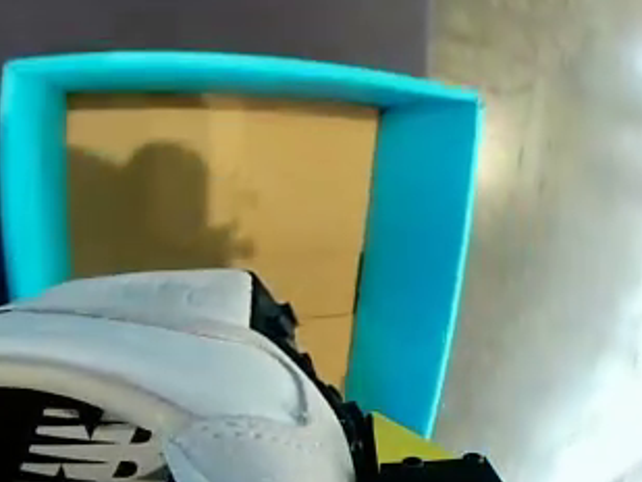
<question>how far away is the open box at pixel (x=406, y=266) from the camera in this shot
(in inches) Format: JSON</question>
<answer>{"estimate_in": 14.3}</answer>
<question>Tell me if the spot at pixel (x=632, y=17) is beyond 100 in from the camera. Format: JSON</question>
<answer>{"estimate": false}</answer>
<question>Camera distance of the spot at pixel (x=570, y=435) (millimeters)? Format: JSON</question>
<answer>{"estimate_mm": 2194}</answer>
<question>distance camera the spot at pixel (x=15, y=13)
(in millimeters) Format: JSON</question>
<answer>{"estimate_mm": 267}</answer>
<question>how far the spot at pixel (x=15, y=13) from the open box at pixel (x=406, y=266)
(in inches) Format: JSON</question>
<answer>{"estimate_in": 16.1}</answer>
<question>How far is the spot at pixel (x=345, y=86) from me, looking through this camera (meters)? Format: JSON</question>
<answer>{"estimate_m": 0.276}</answer>
